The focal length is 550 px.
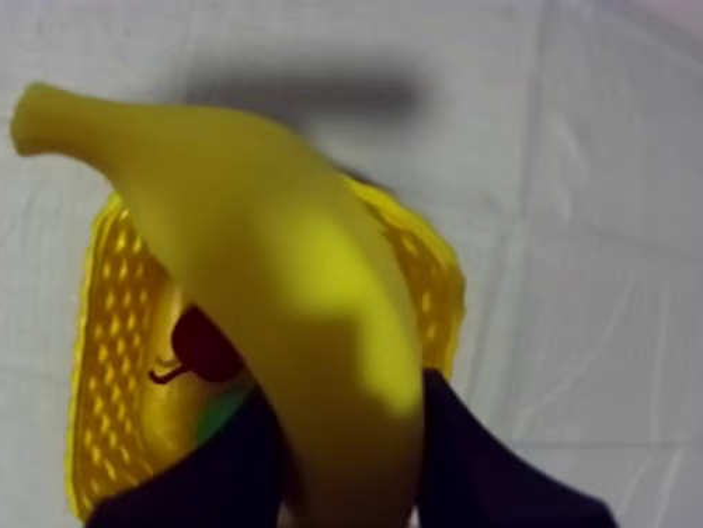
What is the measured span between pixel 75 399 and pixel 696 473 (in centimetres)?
53.5

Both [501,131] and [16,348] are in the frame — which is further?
[501,131]

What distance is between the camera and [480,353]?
37.0cm

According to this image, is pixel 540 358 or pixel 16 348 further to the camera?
pixel 540 358

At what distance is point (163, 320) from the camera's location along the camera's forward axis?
31.1cm

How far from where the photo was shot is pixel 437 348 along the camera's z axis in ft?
0.84

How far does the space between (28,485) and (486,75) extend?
43.2cm

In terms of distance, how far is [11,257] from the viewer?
30.1cm

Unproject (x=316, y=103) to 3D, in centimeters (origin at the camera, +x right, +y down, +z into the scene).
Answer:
(-2.2, -10.2, 33.5)

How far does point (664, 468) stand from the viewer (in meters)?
0.42

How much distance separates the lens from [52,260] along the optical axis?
308 millimetres

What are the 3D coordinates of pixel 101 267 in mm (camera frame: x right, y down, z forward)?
(-108, 1, 218)

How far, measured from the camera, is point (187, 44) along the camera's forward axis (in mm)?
315

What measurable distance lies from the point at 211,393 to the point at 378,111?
20.8 cm

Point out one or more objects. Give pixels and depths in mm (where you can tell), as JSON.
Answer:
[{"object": "small red fruit", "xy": [208, 350], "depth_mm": 297}, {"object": "banana", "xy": [275, 267]}]

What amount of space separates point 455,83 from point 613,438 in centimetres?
31.2

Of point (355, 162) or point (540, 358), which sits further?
point (540, 358)

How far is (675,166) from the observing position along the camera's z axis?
0.40 m
